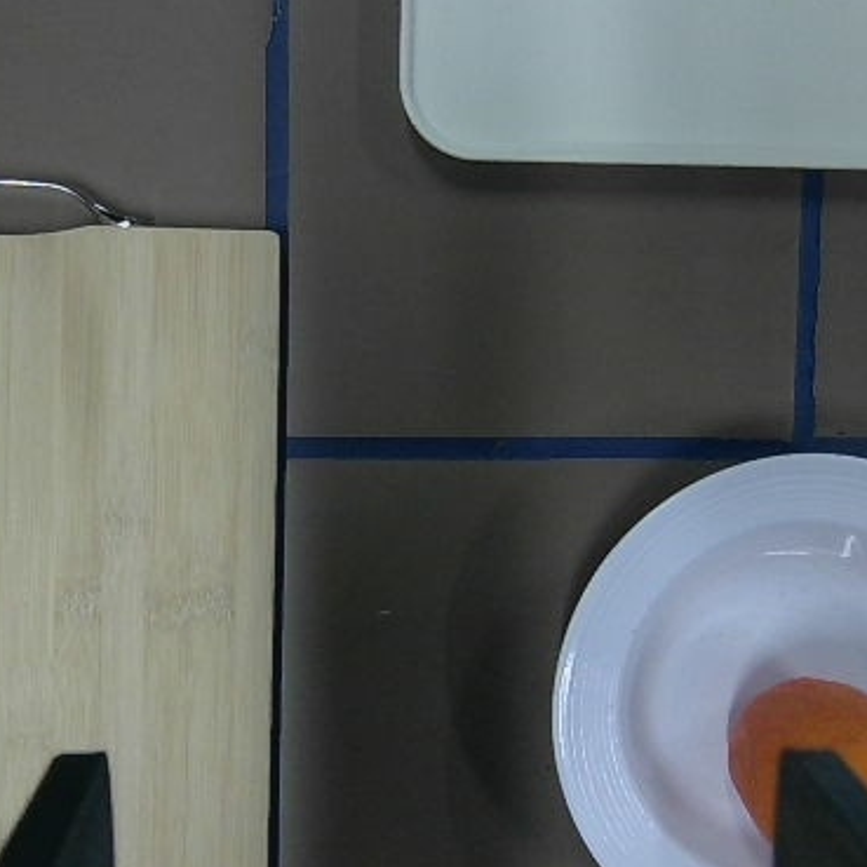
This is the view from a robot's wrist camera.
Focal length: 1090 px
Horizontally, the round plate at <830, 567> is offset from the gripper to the right.
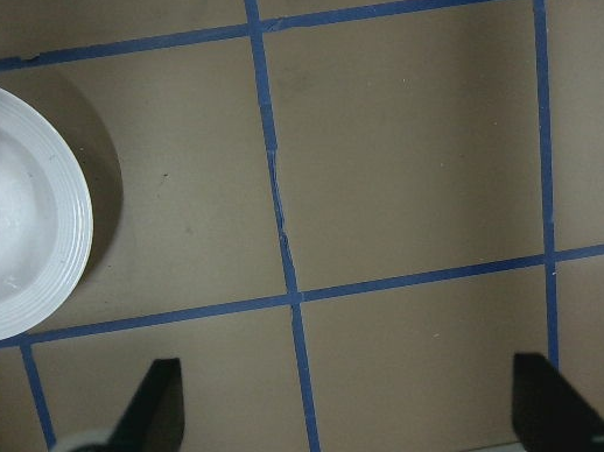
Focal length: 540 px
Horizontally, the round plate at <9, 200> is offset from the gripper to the left.
